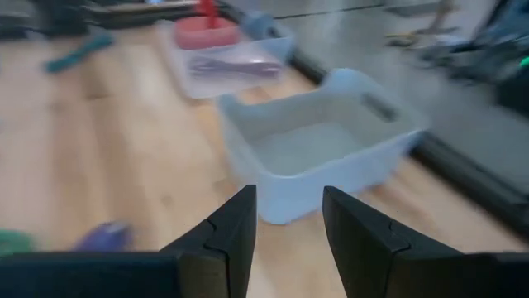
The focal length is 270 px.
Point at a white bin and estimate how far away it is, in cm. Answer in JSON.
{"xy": [216, 70], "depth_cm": 40.7}
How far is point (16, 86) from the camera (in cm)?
41.7
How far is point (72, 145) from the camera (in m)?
0.33
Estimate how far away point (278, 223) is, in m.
0.27
